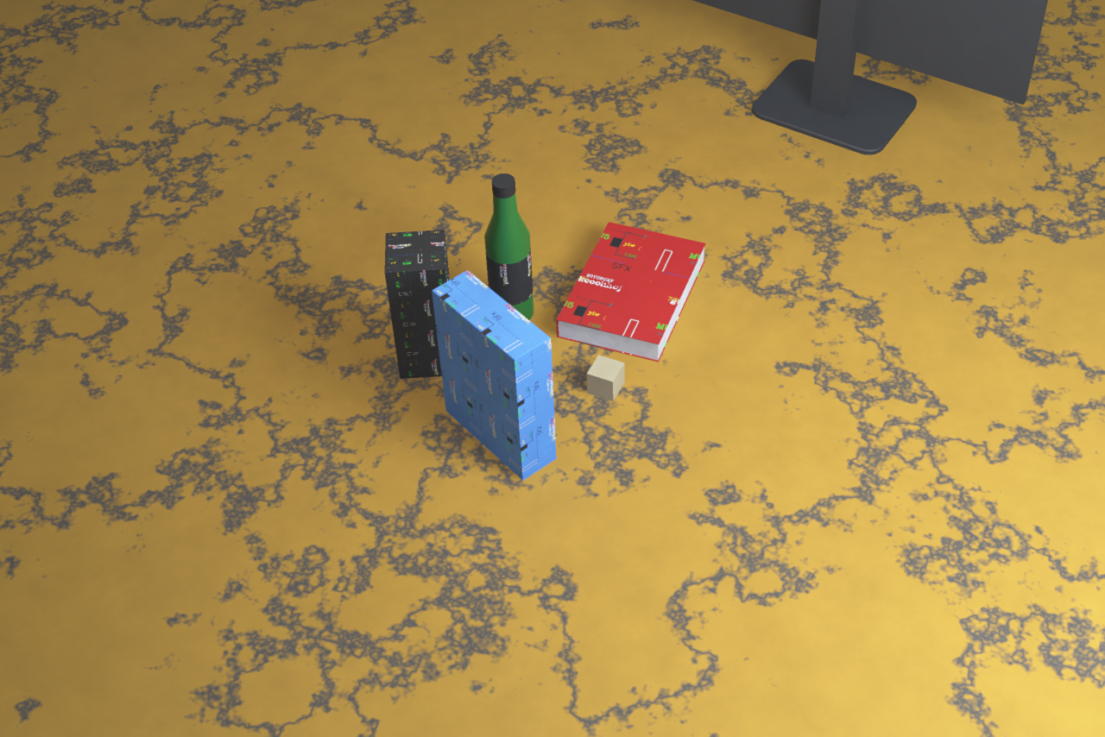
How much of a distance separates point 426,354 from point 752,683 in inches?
24.38

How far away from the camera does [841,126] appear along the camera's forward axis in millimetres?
2441

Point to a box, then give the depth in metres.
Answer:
[495, 374], 1.886 metres

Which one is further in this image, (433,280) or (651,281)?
(651,281)

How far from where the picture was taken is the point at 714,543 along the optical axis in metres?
1.904

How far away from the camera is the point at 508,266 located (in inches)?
82.41

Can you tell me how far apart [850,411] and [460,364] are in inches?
20.01

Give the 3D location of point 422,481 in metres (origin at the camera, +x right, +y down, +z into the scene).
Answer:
(-0.162, 0.141, 1.986)

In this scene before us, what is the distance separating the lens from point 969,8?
223.8 cm

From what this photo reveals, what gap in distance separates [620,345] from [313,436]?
0.422m

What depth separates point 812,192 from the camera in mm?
2351

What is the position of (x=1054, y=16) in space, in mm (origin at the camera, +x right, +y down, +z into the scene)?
(835, -585, 2645)

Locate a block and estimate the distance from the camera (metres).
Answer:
(605,378), 2.048 metres

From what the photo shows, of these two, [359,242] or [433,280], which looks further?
[359,242]

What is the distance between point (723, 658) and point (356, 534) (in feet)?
1.544

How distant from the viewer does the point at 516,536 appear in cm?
192.1

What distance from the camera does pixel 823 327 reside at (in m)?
2.153

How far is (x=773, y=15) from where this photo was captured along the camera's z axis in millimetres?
2436
